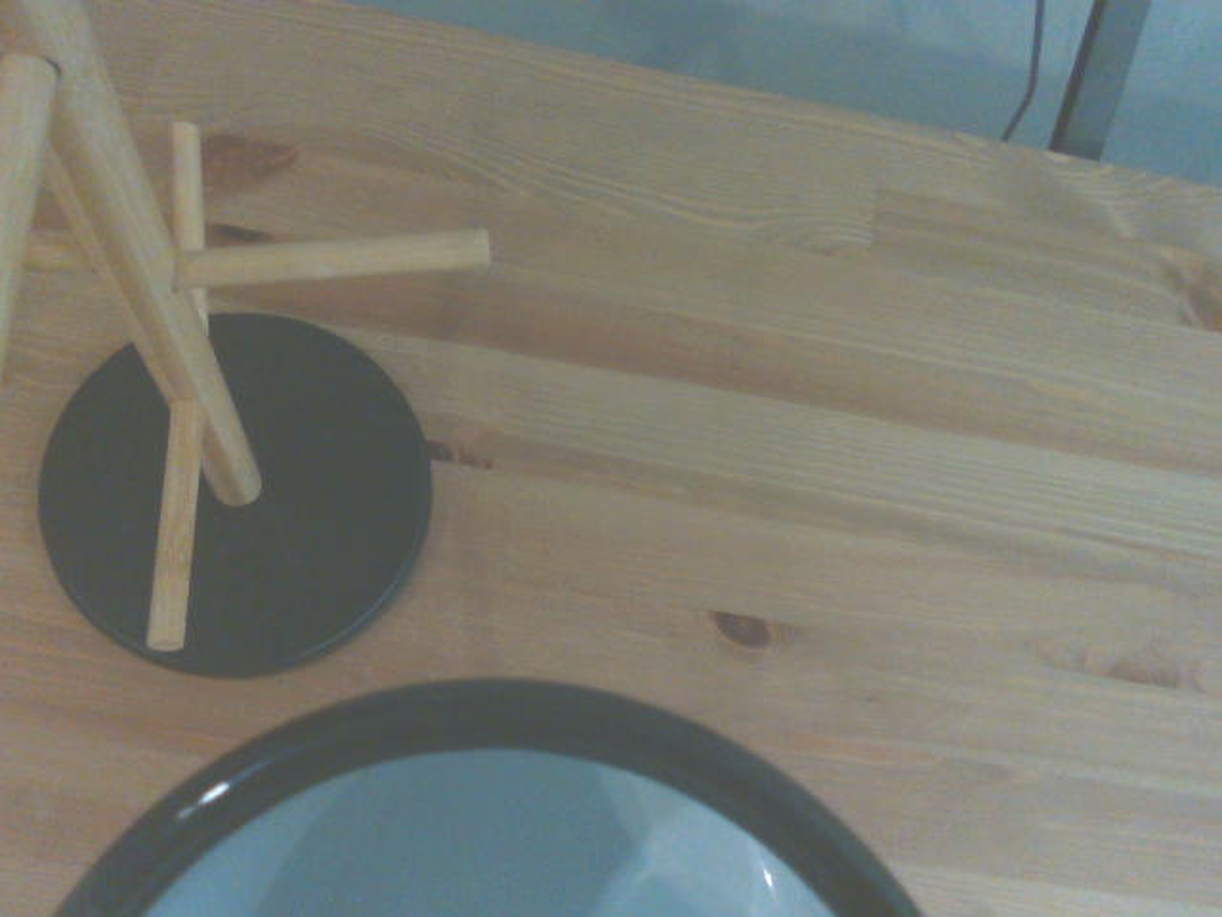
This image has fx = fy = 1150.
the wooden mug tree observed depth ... 0.468 metres
